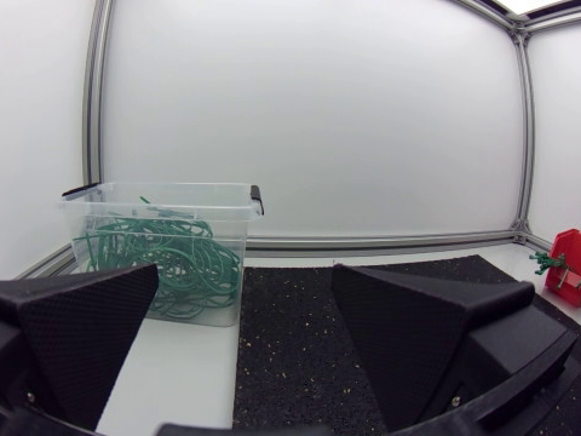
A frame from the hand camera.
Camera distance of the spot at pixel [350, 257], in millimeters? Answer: 634 mm
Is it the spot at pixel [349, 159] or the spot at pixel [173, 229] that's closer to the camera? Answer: the spot at pixel [173, 229]
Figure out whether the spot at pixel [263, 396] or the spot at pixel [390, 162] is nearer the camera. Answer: the spot at pixel [263, 396]
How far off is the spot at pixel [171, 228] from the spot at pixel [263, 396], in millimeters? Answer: 210 mm
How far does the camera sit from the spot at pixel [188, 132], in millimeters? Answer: 565 mm
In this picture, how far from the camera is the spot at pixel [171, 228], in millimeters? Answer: 291 mm
